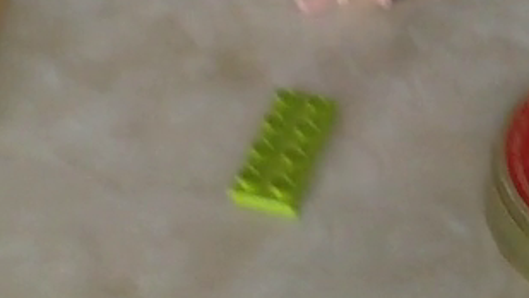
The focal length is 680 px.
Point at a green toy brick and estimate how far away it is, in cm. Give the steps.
Pixel: (276, 175)
Edge pixels: (254, 140), (313, 163)
Size in the image = √((313 - 254)² + (163 - 140)²) = 63 px
True size ≈ 3.0 cm
Depth = focal length × true size / size in the image = 680 × 3.0 / 63 = 32.4 cm
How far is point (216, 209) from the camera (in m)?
0.307
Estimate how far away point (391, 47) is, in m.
0.364
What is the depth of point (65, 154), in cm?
33.0
